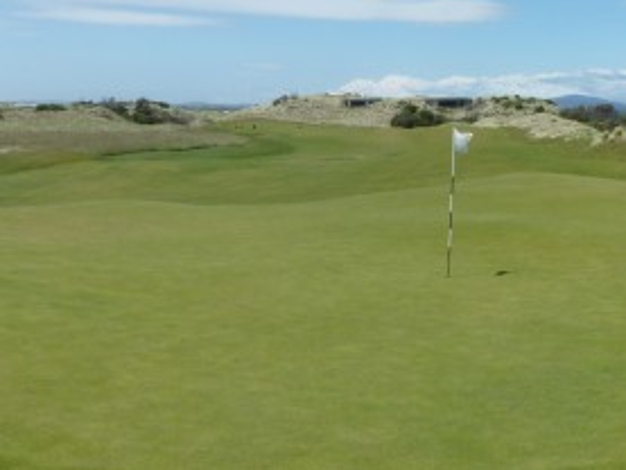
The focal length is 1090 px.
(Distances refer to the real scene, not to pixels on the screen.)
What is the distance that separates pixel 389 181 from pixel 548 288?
35.9m

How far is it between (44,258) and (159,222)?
9.08 metres

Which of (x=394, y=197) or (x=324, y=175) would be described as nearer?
(x=394, y=197)

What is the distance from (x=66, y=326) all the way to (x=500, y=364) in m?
7.24

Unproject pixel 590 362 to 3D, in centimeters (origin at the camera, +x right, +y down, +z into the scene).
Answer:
(430, 197, 1667)

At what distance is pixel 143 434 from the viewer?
43.8 ft

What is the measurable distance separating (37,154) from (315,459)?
214 feet

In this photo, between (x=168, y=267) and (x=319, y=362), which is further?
(x=168, y=267)

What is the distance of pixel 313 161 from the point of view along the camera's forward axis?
7432 cm

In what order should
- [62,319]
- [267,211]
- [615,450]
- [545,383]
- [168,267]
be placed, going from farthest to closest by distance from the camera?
[267,211] > [168,267] > [62,319] > [545,383] > [615,450]

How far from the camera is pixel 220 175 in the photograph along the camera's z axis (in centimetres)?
6470

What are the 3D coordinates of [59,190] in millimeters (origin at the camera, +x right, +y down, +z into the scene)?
(-13267, -2322, 57750)

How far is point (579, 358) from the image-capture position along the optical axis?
55.5ft

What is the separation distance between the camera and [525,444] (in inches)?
515

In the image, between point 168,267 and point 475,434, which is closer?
point 475,434

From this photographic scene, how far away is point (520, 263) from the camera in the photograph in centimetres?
2644

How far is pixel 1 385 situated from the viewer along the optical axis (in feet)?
49.2

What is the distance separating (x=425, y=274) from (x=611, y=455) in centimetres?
1226

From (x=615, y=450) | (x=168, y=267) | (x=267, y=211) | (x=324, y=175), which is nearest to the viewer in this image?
(x=615, y=450)

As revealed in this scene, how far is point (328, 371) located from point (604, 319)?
6.28 m

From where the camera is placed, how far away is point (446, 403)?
14.7m

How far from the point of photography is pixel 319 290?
2230cm

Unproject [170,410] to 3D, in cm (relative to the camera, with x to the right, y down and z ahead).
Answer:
(-185, 228, 1429)
